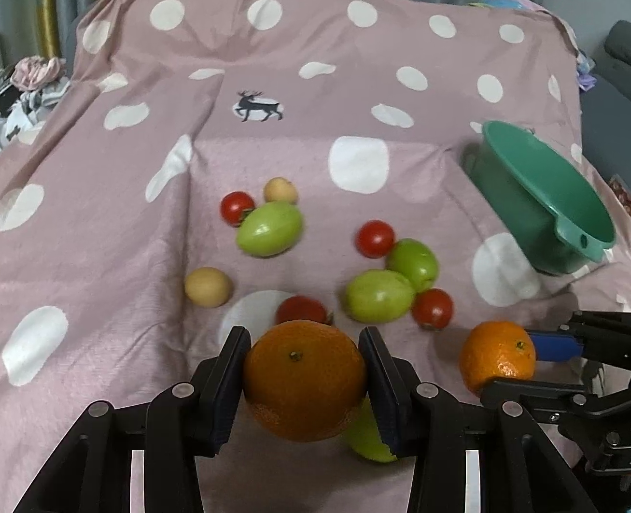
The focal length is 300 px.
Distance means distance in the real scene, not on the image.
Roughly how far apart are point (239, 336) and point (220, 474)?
0.274ft

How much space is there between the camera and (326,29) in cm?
46.1

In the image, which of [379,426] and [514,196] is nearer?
[379,426]

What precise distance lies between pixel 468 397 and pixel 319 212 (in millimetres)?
188

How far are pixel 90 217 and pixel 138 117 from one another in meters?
0.184

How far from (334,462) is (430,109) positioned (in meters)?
0.526

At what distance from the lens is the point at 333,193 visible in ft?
0.896

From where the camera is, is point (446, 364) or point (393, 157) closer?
point (446, 364)

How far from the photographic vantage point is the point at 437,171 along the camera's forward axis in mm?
291

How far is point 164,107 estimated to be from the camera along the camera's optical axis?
1.092 feet

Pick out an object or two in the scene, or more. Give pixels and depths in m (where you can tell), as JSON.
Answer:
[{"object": "scattered tomatoes", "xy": [374, 238], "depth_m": 0.218}, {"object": "green bowl", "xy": [545, 197]}]

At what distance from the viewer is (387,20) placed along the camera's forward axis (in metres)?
0.473

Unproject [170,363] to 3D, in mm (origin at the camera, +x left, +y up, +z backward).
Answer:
(74, -55, -133)

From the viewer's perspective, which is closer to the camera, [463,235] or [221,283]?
[221,283]

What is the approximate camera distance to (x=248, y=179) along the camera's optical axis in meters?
0.254

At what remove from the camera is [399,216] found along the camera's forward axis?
0.872 ft

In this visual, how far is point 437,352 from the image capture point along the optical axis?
0.185 metres

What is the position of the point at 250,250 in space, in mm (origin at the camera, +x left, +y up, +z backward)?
(44, 4, -198)
